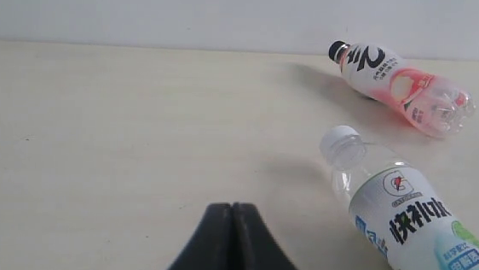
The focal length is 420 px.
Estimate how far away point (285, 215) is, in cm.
37.3
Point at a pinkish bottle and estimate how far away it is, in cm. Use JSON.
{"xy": [399, 89], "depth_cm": 50.9}
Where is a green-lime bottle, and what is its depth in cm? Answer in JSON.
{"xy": [412, 235], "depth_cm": 27.1}
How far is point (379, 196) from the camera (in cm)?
29.6
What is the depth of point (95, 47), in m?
0.648
